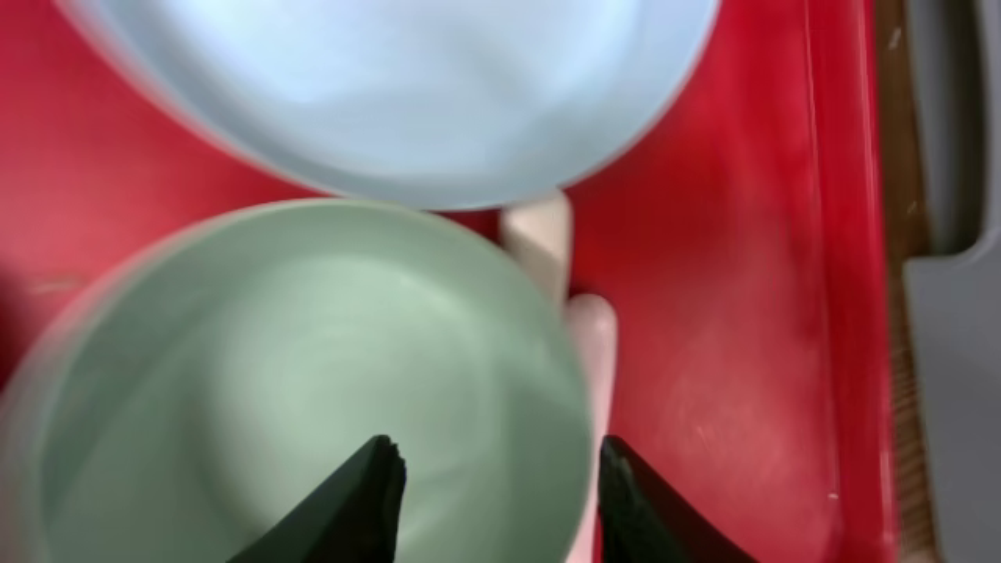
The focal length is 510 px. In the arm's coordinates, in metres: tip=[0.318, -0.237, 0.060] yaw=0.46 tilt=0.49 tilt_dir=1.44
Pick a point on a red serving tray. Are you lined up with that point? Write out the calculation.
Red serving tray: pixel (731, 224)
Spot straight below the gripper: (440, 381)
Offset right in the picture ~ 0.109 m
Offset up in the picture ~ 0.051 m
Picture right, in the arm's axes = (cos(yaw), sin(yaw)) = (cos(0.46), sin(0.46)) = (0.896, 0.444)
Picture up, in the arm's axes = (-sin(yaw), cos(yaw)) = (-0.444, 0.896)
Move = offset right * picture right + offset up * picture up = 0.109 * (0.896, 0.444) + 0.051 * (-0.444, 0.896) = (0.075, 0.094) m
Goal = tip + move = (0.318, -0.237) + (0.075, 0.094) = (0.393, -0.143) m
Length of the move = sqrt(0.075**2 + 0.094**2) = 0.120 m
Lined up (within 0.02 m)? 0.120 >= 0.02, so no
